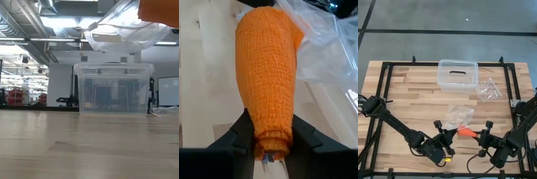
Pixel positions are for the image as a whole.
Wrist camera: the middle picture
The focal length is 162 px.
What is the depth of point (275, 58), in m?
0.10
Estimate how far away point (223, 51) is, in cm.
36.3
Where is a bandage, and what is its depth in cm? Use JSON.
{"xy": [265, 79], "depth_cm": 9.1}
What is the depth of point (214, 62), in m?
0.33
